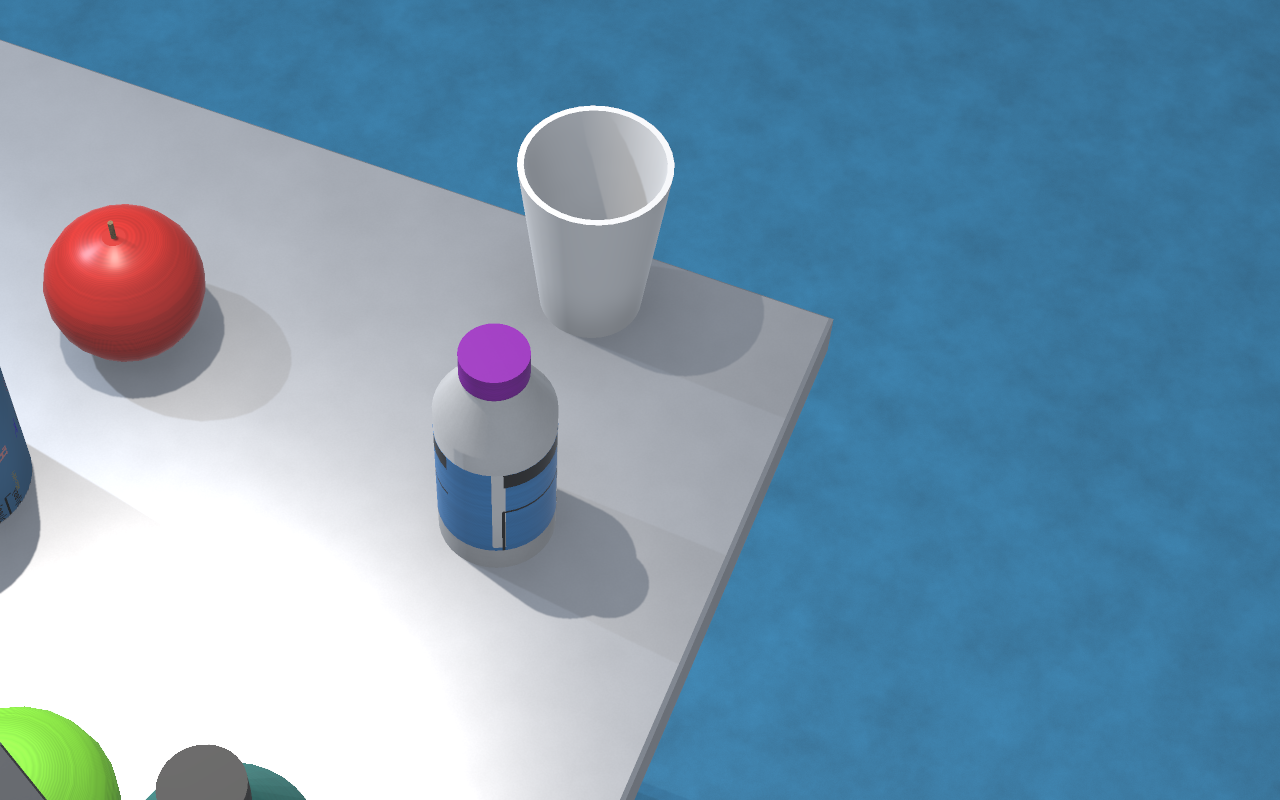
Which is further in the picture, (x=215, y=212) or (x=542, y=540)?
(x=215, y=212)

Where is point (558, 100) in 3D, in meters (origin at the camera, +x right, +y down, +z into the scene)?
(-0.086, -0.317, 2.322)

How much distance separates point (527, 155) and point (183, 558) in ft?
0.78

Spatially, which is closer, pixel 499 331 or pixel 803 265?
pixel 499 331

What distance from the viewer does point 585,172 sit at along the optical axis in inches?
40.79

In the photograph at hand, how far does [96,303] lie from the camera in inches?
38.81

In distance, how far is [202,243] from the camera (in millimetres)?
1078

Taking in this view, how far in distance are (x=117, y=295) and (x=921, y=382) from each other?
1255mm

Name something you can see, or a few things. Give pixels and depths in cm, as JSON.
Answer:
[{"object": "bottle", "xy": [495, 450], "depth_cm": 90.6}]

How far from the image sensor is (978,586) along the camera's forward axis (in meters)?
2.00

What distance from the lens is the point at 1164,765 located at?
6.263ft

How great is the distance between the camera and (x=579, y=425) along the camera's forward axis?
102.6 centimetres

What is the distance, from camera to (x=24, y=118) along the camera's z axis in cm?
112.0

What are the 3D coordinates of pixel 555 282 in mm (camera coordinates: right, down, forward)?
(-39, -55, 1022)

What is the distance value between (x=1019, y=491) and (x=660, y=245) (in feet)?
1.45

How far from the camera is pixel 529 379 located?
2.969 feet

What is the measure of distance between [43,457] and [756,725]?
3.339 feet
